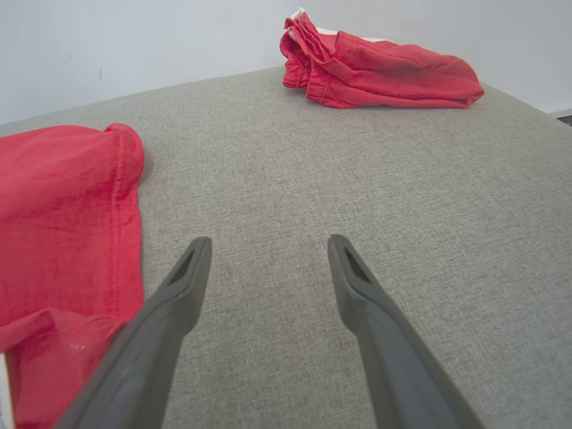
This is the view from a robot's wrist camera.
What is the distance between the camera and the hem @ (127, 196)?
Approximately 0.188 meters.

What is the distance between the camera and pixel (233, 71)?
Approximately 0.534 meters.

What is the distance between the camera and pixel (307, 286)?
Approximately 0.146 meters.

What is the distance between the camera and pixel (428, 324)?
Approximately 0.133 meters.

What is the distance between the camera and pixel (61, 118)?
Approximately 0.315 meters.

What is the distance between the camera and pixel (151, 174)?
Approximately 0.209 meters.

